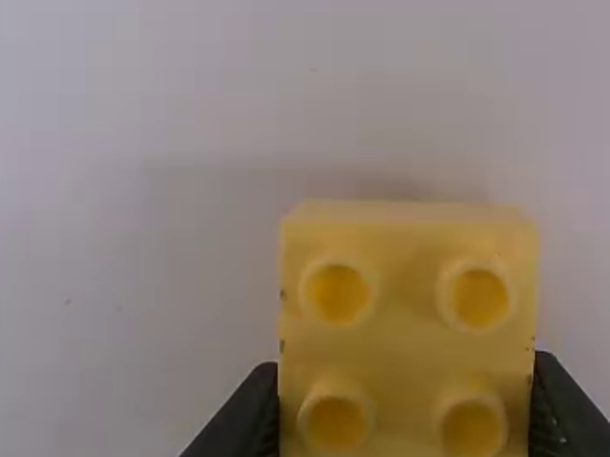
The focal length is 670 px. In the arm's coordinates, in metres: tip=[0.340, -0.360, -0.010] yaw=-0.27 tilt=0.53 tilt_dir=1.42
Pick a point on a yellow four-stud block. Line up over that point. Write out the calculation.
Yellow four-stud block: pixel (408, 362)
Spot straight below the gripper: (402, 396)
Offset right in the picture ≈ 0.002 m
Offset up in the picture ≈ 0.008 m
Picture right, in the arm's axes = (cos(yaw), sin(yaw)) = (cos(-0.27), sin(-0.27)) = (0.964, -0.267)
Picture up, in the arm's axes = (-sin(yaw), cos(yaw)) = (0.267, 0.964)
Move = offset right · picture right + offset up · picture up = 0.002 · (0.964, -0.267) + 0.008 · (0.267, 0.964) = (0.004, 0.007) m
Goal = tip + move = (0.340, -0.360) + (0.004, 0.007) = (0.344, -0.353) m
Distance to move = √(0.004² + 0.007²) = 0.008 m
Lined up before the move (within 0.02 m)? 0.008 < 0.02, so yes
